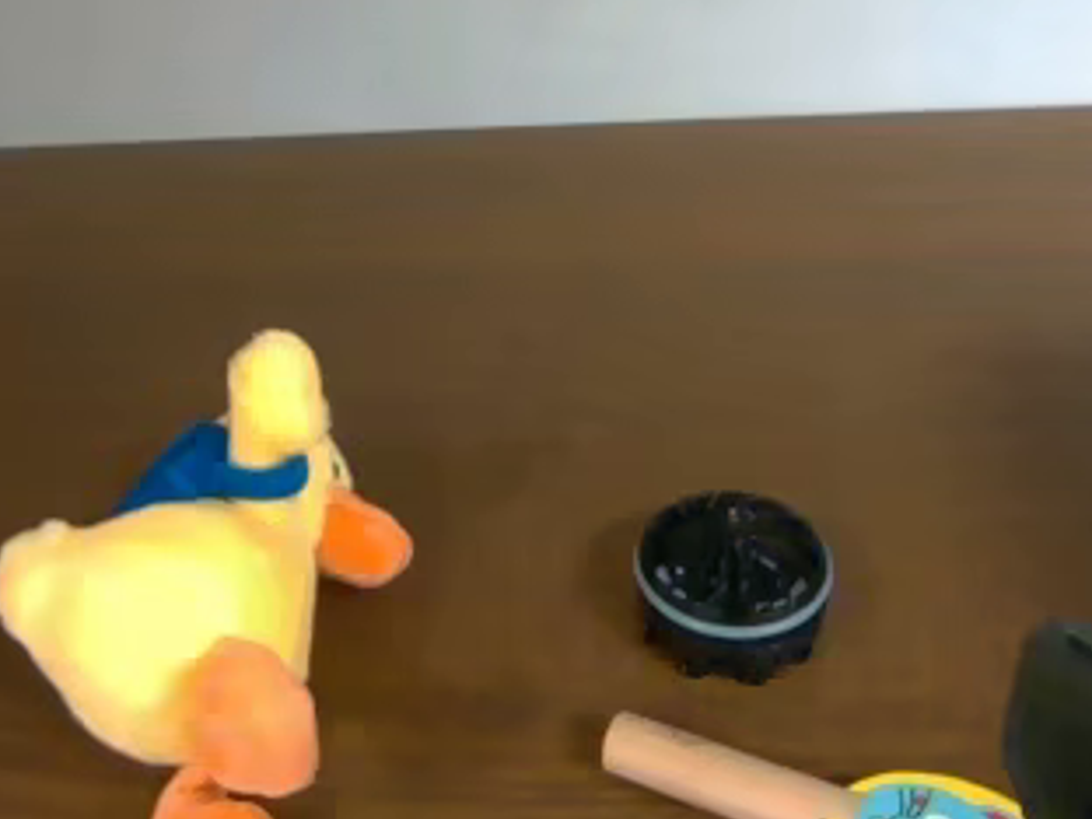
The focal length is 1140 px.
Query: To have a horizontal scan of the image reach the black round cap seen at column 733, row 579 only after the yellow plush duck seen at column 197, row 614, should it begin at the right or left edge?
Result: Left
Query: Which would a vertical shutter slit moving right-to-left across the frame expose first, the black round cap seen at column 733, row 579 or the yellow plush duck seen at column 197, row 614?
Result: The black round cap
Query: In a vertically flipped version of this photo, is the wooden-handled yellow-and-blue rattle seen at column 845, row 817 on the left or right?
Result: Right
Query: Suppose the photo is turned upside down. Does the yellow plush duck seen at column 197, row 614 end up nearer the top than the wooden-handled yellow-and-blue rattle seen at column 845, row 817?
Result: No
